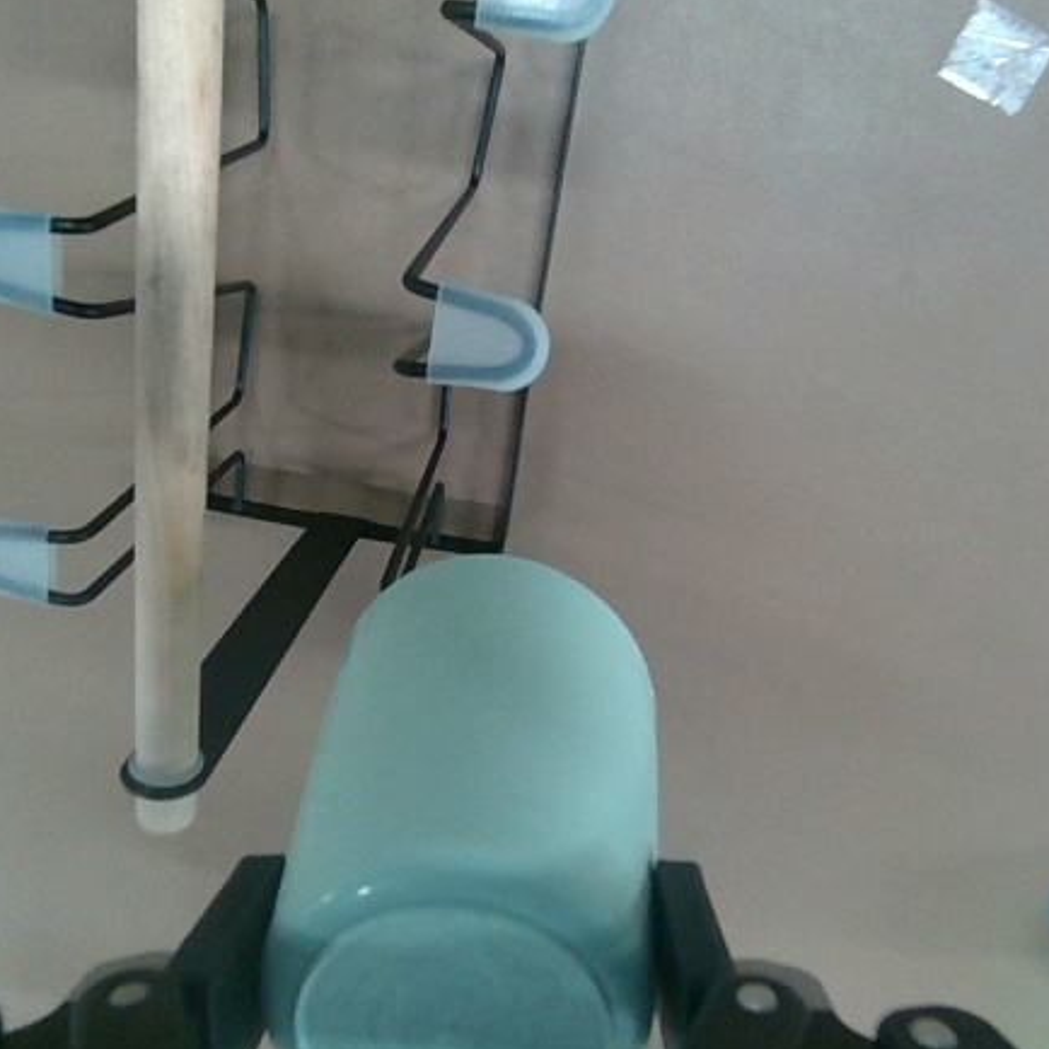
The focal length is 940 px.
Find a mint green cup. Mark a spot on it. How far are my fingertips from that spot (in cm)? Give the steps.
Where the fingertips would meet: pixel (476, 905), depth ≈ 16.4 cm
Mint green cup: pixel (460, 958), depth ≈ 12.4 cm
Ahead = object depth − fingertip depth = 12.4 − 16.4 = -4.0 cm
Right of the fingertips ≈ 0.1 cm
Down from the fingertips ≈ -0.7 cm
Total distance = √(ahead² + right² + down²) = √((-4.0)² + 0.1² + (-0.7)²) = 4.1 cm
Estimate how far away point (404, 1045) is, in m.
0.13
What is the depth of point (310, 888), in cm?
13.0
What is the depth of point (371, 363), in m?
0.35
